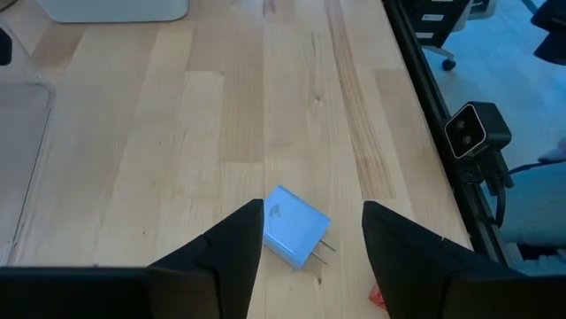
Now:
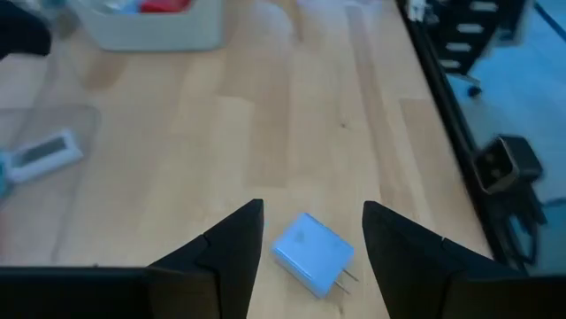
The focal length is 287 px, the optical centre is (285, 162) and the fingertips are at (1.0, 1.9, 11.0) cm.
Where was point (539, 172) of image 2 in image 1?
[508, 137]
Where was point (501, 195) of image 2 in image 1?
[471, 160]
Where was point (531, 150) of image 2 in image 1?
[501, 116]
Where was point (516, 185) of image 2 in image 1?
[486, 151]
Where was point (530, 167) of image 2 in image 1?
[499, 132]
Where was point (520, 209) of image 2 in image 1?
[489, 173]
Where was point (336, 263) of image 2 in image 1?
[313, 235]
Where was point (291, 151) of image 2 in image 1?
[264, 126]
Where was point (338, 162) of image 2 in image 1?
[312, 135]
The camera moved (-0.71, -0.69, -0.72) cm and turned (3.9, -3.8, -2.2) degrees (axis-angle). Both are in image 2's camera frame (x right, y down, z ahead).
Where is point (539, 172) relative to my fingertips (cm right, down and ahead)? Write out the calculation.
Same point in image 1: (508, 137)
Lens distortion: small
Corrected for the turn = (508, 137) rotated by (-3.9, 3.8, 2.2) degrees = (540, 165)
Shift in y = 165 - 172 = -7 px, too small to triangulate
Estimated depth: about 24.9 cm
Right of the camera: about 22.3 cm
Down from the camera: about 0.9 cm
Offset = (right, down, depth) - fingertips = (22.3, 0.9, 24.9) - (1.0, 1.9, 11.0) = (21.3, -1.0, 13.9) cm
Is that point where the fingertips would close? no
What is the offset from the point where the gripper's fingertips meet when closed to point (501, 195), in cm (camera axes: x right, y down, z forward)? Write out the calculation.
Same point in image 1: (471, 160)
Lens distortion: small
Corrected for the turn = (471, 160) rotated by (-3.9, 3.8, 2.2) degrees = (499, 188)
Shift in y = 188 - 195 = -7 px, too small to triangulate
Estimated depth: about 27.5 cm
Right of the camera: about 21.0 cm
Down from the camera: about 3.2 cm
Offset = (right, down, depth) - fingertips = (21.0, 3.2, 27.5) - (1.0, 1.9, 11.0) = (20.0, 1.3, 16.5) cm
Is that point where the fingertips would close? no
